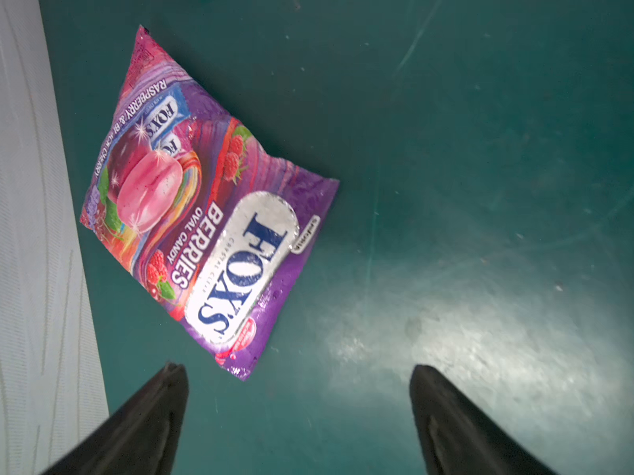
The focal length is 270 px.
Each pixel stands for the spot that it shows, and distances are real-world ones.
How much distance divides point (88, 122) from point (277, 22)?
15.4cm

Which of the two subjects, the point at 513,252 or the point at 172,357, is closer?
the point at 513,252

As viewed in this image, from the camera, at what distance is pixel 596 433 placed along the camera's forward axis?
14.4 cm

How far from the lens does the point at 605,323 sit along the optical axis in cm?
13.4

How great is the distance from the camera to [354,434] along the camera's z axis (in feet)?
0.580

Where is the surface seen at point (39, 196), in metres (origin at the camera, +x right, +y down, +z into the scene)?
(-0.220, -0.030, 0.195)

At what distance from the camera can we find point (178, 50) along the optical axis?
0.157 m

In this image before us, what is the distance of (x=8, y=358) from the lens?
185 millimetres

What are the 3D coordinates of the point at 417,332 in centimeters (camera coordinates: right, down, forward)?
(5.6, 5.0, 15.5)

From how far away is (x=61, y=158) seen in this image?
200mm

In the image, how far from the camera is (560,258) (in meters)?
0.133

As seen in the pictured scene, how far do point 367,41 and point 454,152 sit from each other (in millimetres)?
67

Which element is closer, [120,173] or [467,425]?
[467,425]

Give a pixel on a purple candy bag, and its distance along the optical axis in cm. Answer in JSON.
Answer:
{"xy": [206, 213], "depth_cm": 13.8}

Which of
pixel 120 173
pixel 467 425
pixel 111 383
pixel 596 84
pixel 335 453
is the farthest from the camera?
pixel 111 383

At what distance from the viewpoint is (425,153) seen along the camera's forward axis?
137 mm

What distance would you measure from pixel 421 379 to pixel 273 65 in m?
0.156

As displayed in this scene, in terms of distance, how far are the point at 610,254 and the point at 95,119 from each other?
308mm
